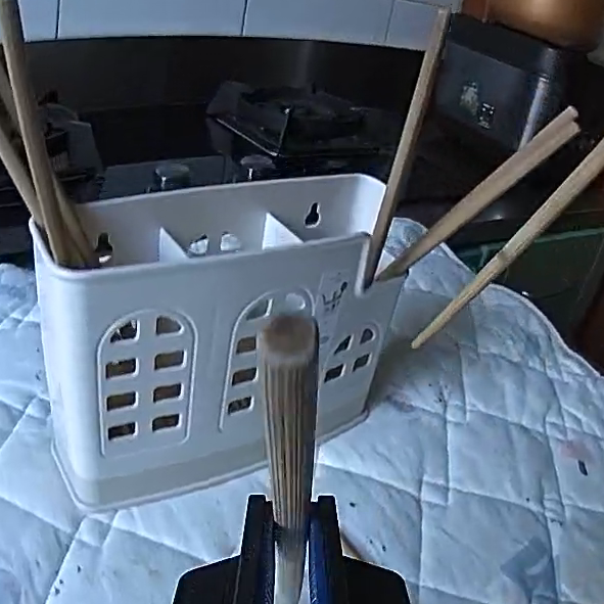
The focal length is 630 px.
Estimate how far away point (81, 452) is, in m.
0.290
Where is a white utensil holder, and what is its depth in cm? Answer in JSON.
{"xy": [147, 337], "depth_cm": 26.0}
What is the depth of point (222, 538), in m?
0.313
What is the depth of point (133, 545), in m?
0.298
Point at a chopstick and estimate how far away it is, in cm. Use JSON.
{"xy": [562, 126], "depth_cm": 27.0}
